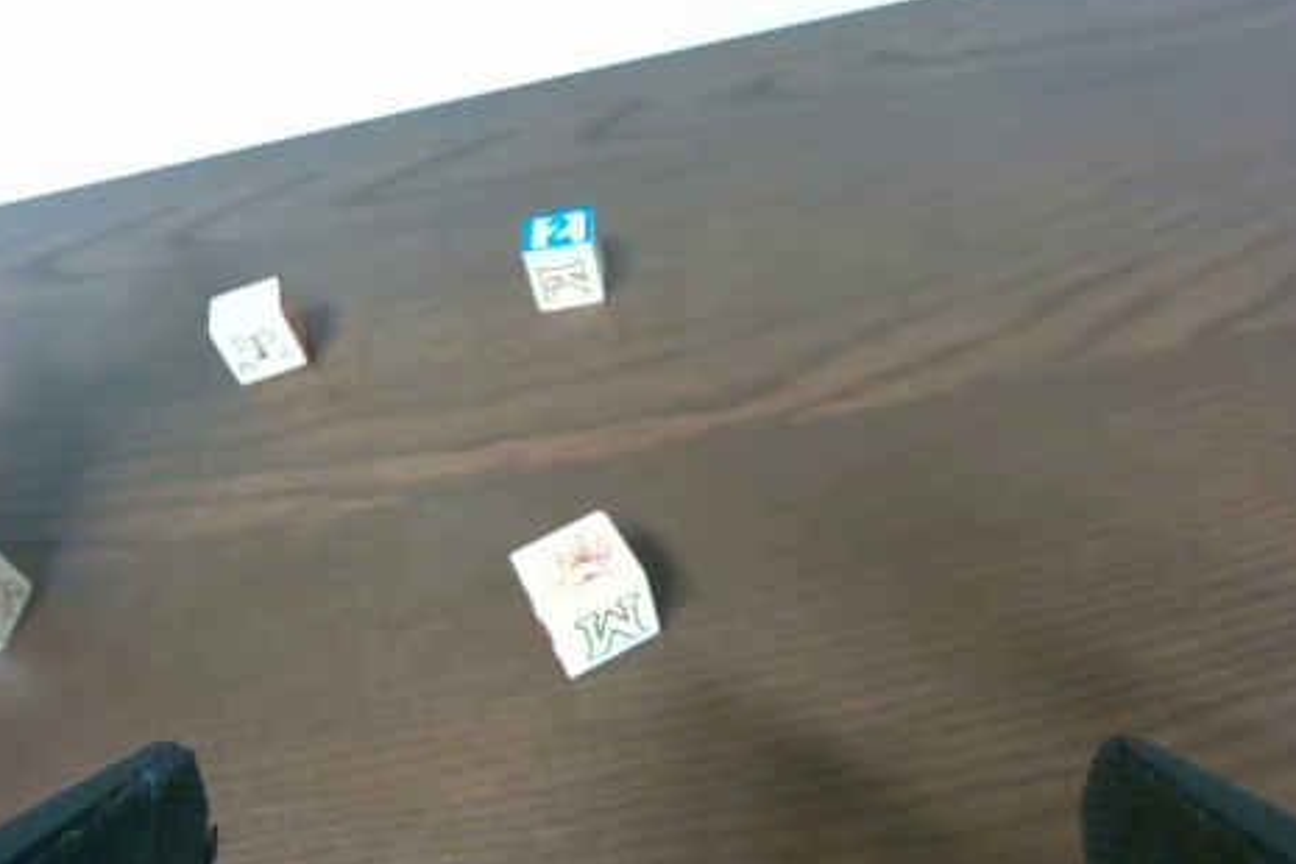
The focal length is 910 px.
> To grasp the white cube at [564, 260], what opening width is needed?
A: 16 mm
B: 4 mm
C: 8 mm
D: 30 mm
D
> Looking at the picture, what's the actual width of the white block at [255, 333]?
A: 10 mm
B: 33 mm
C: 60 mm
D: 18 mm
B
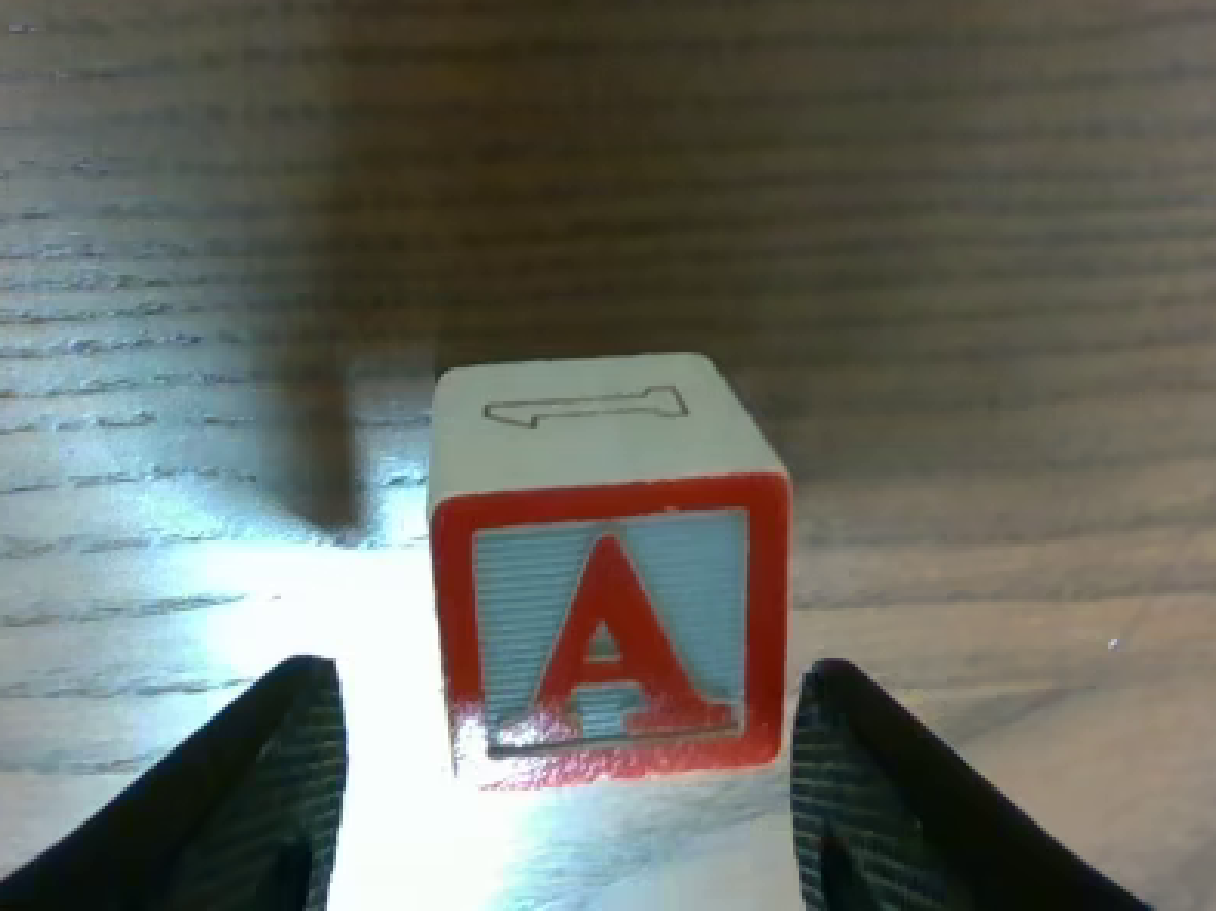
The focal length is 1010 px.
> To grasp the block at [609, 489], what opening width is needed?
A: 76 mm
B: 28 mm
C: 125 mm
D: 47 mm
B
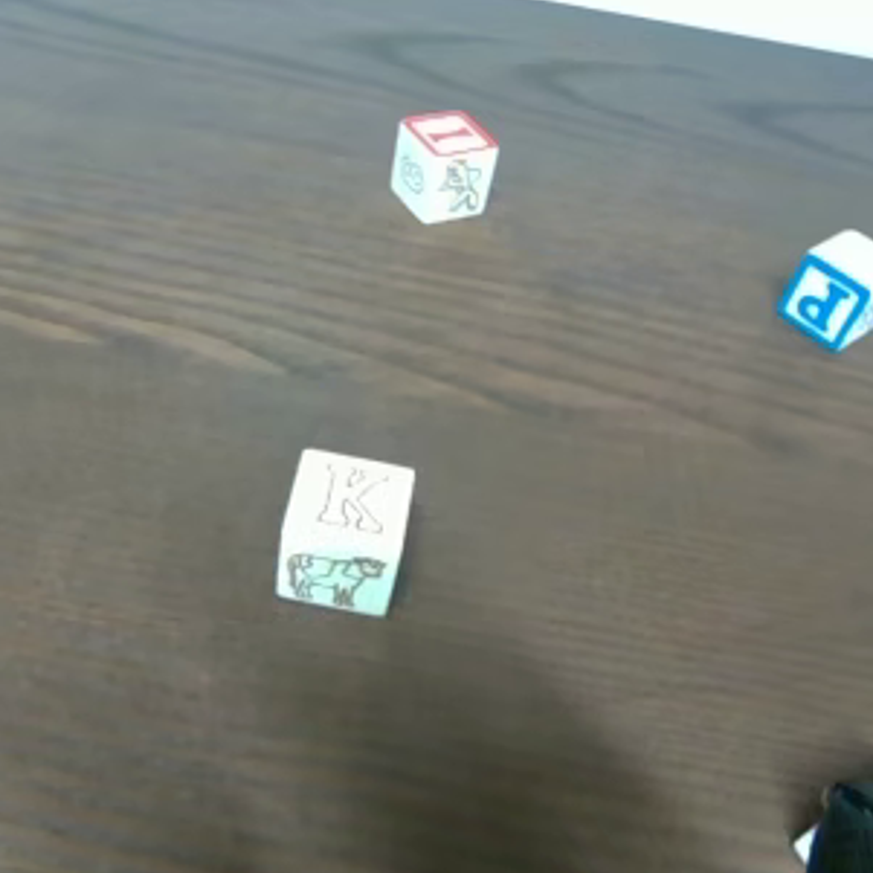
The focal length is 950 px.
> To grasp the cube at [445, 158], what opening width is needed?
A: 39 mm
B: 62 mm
A
